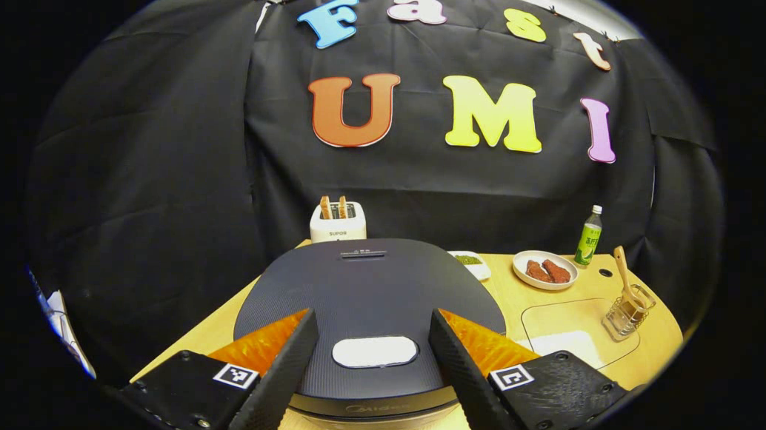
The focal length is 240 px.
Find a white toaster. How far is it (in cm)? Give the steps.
Location: (338, 223)
Edge pixels: (310, 223), (365, 219)
Apparent size = √((365 - 310)² + (223 - 219)²) = 55 px
Real size ≈ 12.1 cm
Depth = focal length × real size / apparent size = 240 × 12.1 / 55 = 52.8 cm
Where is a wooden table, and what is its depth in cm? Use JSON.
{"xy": [577, 293], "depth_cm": 40.0}
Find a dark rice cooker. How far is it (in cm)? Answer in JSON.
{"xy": [370, 286], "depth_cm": 20.1}
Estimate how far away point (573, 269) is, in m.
0.455
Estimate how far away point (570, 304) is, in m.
0.366
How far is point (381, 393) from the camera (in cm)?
9.3
